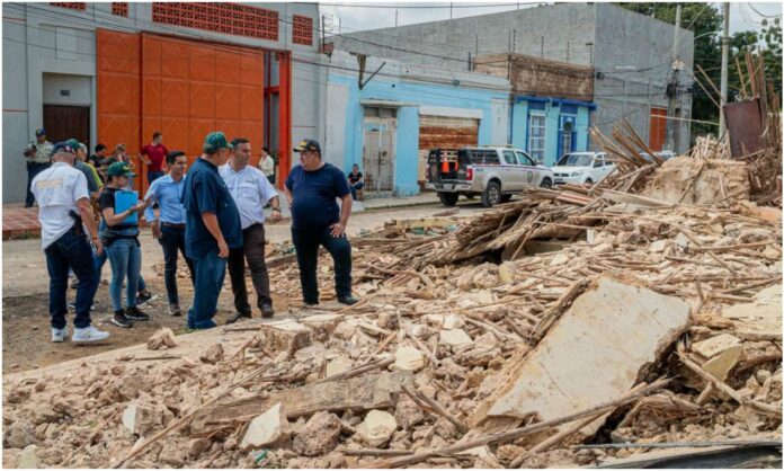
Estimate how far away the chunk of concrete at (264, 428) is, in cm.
417.2
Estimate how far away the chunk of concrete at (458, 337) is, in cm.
510.5
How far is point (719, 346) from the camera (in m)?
4.379
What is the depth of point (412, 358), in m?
4.781
